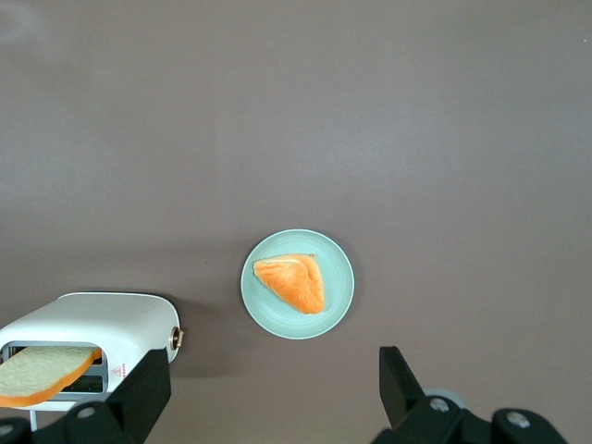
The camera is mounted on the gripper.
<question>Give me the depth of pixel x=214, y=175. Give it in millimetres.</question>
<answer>634mm.</answer>
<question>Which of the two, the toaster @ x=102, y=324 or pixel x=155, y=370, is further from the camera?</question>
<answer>The toaster @ x=102, y=324.</answer>
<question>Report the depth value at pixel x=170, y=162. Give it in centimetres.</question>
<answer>63.1cm.</answer>
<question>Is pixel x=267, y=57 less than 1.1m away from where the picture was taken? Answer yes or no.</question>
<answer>Yes.</answer>
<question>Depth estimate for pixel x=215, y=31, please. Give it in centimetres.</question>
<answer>61.2cm.</answer>
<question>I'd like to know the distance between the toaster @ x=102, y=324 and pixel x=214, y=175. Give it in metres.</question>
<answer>0.294m.</answer>
